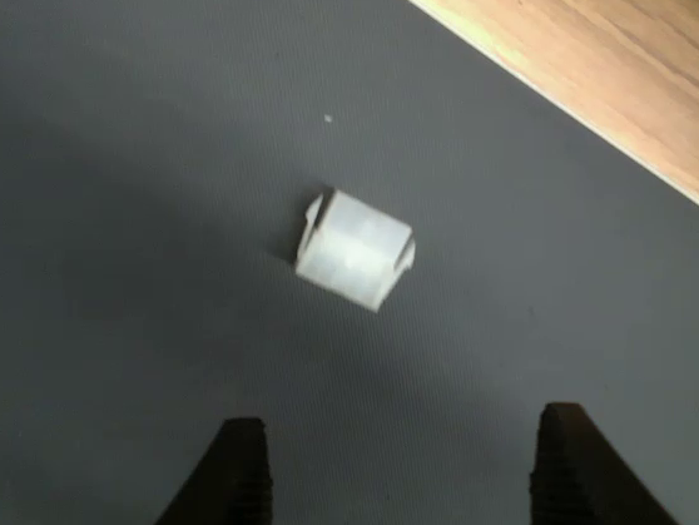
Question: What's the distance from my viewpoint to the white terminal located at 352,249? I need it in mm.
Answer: Somewhere near 212 mm.

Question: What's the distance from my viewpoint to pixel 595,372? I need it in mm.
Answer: Somewhere near 230 mm.

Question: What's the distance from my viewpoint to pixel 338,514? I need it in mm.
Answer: Somewhere near 234 mm.

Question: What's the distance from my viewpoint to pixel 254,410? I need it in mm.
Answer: Somewhere near 227 mm.

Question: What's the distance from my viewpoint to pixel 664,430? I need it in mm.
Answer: Somewhere near 231 mm.

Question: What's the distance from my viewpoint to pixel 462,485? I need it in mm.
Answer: Somewhere near 235 mm.

